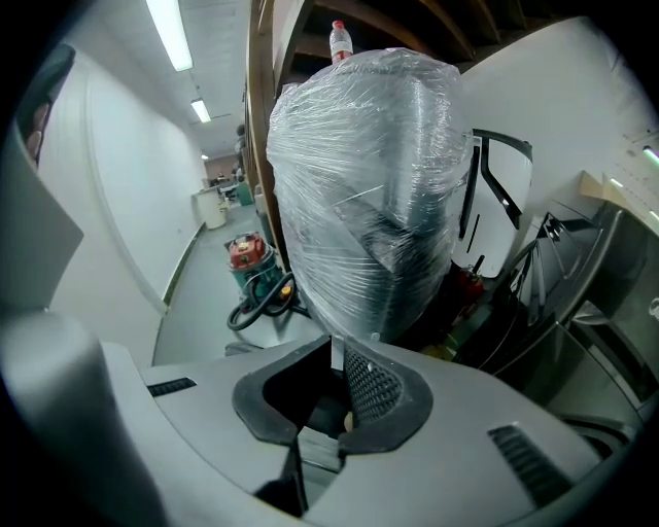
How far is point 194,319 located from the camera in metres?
0.920

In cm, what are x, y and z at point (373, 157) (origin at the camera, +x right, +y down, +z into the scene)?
(7.1, -19.2, 25.2)

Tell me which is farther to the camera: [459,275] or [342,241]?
[459,275]

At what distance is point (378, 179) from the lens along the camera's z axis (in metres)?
0.268

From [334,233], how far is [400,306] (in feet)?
0.885

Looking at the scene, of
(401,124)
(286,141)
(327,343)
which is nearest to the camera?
(327,343)

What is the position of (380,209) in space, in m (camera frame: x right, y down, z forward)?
(0.092, -0.105, 0.295)

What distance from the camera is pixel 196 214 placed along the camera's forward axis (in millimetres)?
2315

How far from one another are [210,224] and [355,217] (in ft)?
10.491

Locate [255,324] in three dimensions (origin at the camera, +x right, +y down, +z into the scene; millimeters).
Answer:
(-506, 404, 899)

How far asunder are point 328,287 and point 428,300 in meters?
0.379

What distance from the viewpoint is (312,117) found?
0.902 ft

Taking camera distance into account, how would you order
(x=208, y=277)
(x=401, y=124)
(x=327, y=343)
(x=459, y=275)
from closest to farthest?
1. (x=327, y=343)
2. (x=401, y=124)
3. (x=459, y=275)
4. (x=208, y=277)

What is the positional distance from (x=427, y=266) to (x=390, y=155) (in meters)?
0.280

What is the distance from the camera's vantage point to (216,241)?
199.5 cm

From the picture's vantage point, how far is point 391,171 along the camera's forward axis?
0.251 m

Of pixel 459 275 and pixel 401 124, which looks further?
pixel 459 275

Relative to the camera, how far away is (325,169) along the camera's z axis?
321 millimetres

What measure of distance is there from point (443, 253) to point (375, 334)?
1.045ft

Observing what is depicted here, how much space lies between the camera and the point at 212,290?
3.828ft

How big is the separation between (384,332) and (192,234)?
10.521ft

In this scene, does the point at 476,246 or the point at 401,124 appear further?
the point at 476,246

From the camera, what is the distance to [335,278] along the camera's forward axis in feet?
1.475
